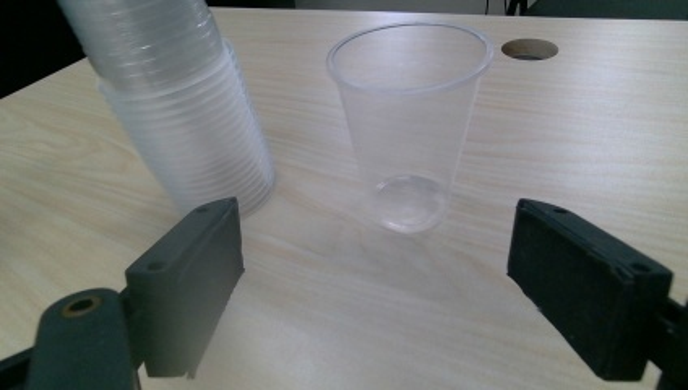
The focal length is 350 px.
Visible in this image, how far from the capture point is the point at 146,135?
6.84 inches

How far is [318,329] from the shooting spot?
0.165 m

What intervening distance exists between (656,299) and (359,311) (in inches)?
4.81

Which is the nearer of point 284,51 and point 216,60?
point 216,60

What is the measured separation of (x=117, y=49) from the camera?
149 mm

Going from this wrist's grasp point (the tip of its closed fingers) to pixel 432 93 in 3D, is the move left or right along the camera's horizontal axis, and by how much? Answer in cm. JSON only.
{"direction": "right", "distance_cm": 2.4}

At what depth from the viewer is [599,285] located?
0.069 meters

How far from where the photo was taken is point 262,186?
0.740 ft

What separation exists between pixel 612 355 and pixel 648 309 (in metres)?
0.012

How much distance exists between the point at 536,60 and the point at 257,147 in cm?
26.5

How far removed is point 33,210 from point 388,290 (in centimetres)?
26.9

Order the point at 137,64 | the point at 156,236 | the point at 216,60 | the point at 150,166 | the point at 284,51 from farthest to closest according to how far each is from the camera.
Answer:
the point at 284,51, the point at 156,236, the point at 150,166, the point at 216,60, the point at 137,64

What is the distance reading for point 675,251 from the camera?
0.170 metres

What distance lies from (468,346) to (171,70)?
17.9 centimetres

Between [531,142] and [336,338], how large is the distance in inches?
7.24

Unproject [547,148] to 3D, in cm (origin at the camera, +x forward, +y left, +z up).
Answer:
(23.3, -13.6, 3.0)

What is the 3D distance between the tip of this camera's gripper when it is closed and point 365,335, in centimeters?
7.5

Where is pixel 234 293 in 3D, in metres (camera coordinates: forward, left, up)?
(0.186, 0.057, -0.052)

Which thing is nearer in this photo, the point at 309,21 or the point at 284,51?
the point at 284,51

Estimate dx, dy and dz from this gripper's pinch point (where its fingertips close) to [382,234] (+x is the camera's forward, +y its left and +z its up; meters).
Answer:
(0.088, -0.013, -0.016)

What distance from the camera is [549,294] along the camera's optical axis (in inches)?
3.33

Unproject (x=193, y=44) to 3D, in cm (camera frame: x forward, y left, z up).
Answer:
(16.2, 6.9, 6.9)

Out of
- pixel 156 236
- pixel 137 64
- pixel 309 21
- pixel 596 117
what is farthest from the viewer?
pixel 309 21

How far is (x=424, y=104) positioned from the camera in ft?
0.447

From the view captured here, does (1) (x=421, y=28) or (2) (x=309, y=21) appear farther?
(2) (x=309, y=21)

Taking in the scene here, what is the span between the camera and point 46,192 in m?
0.273

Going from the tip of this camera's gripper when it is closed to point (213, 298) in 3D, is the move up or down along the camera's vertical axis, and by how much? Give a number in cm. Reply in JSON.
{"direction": "down", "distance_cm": 1.8}
